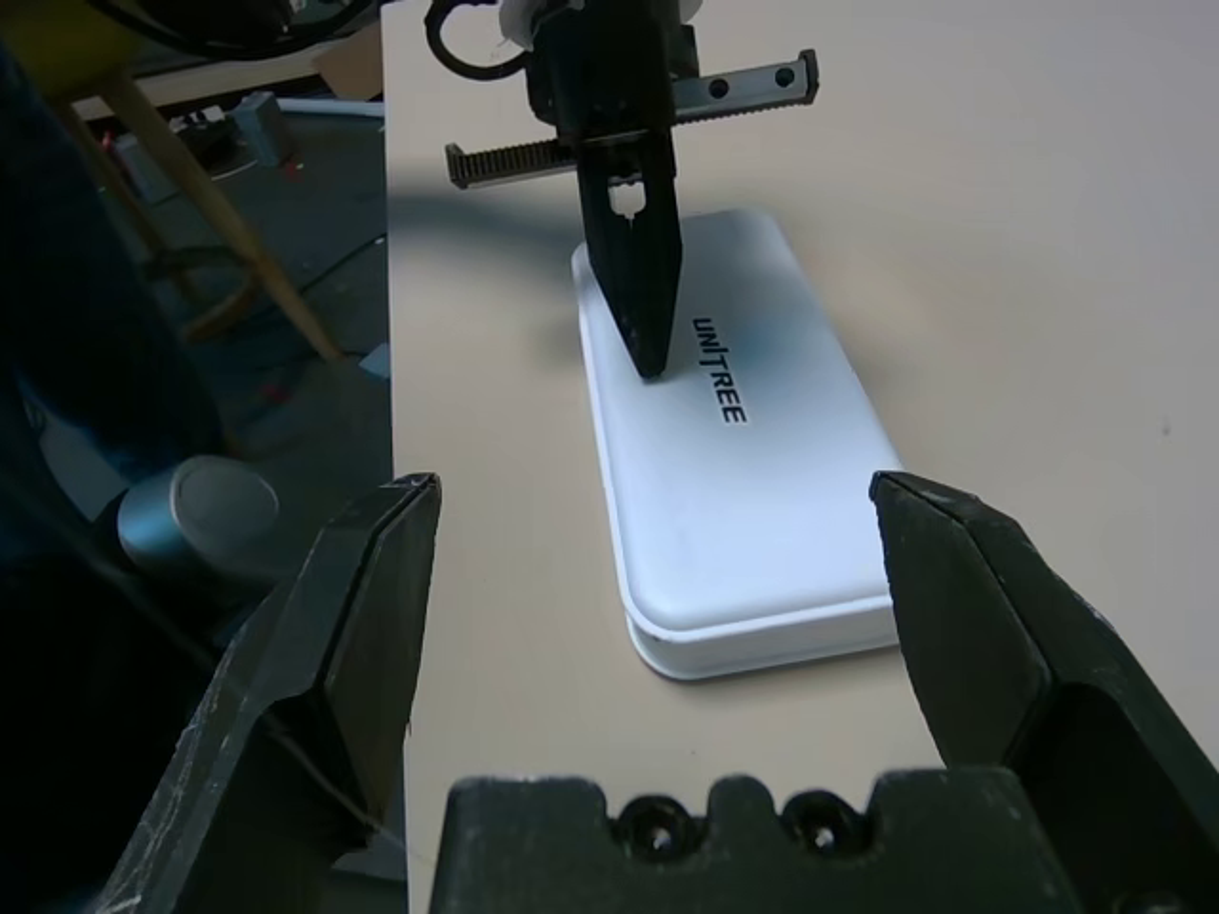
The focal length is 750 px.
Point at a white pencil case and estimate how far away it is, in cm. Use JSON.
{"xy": [753, 553], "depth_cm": 20.7}
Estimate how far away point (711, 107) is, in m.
0.237
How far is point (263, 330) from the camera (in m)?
1.681
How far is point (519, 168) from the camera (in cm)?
27.1
